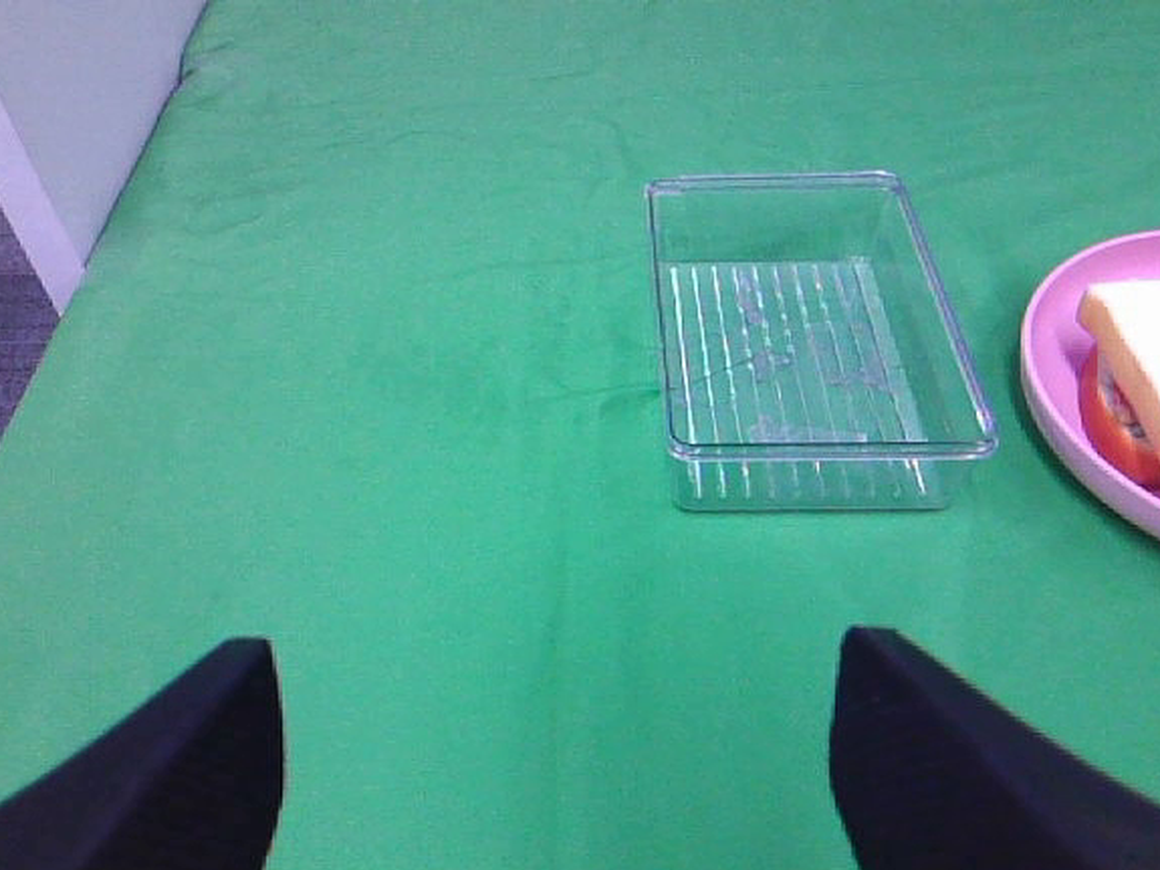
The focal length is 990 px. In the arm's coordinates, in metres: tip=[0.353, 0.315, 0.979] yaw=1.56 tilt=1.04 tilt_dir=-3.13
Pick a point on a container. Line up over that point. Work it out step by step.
Container: pixel (820, 378)
Where the gripper would land: below the picture
Gap right in the picture ≈ 0.129 m
Gap up in the picture ≈ 0.281 m
Picture right, in the arm's axes = (cos(yaw), sin(yaw)) = (cos(1.56), sin(1.56)) = (0.011, 1.000)
Picture up, in the arm's axes = (-sin(yaw), cos(yaw)) = (-1.000, 0.011)
Move = gap right * picture right + gap up * picture up = 0.129 * (0.011, 1.000) + 0.281 * (-1.000, 0.011) = (-0.280, 0.132) m
Target = tip + move = (0.353, 0.315) + (-0.280, 0.132) = (0.073, 0.447) m
Distance to move = sqrt((-0.280)^2 + 0.132^2) = 0.310 m
Lined up to begin with (within 0.02 m)? 0.310 >= 0.02, so no
